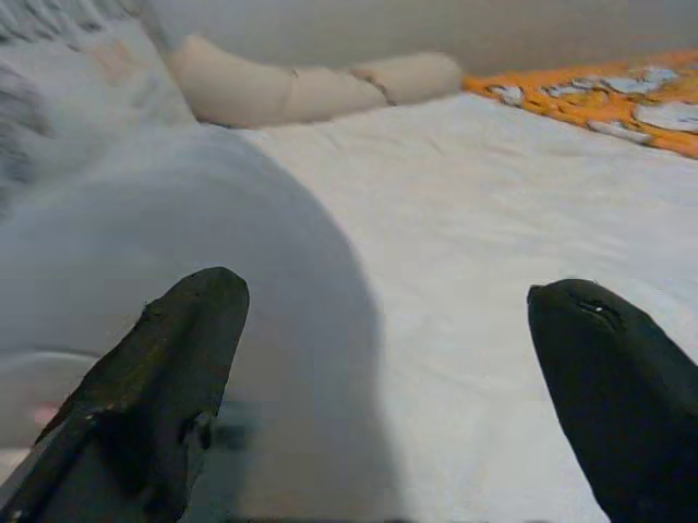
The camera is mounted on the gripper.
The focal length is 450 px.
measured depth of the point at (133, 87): 516 millimeters.
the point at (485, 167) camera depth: 734 millimeters.
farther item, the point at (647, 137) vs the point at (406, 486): The point at (647, 137).
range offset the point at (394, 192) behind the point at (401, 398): 343 millimeters.
